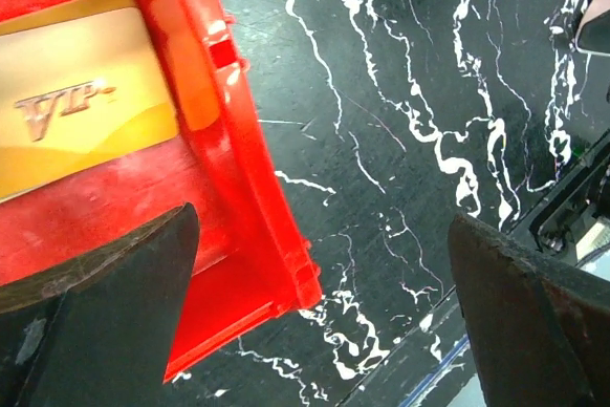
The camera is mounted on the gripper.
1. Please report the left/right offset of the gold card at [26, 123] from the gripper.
0.105 m to the left to line up with the gold card at [26, 123].
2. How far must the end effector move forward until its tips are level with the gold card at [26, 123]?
About 0.031 m along the axis.
